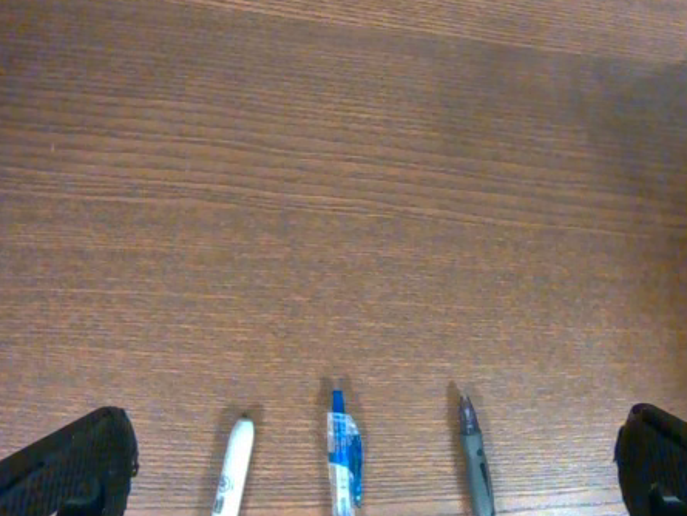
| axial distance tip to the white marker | 99 millimeters |
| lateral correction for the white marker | left |
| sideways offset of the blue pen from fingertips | left: 18 millimeters |
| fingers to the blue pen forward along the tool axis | 105 millimeters |
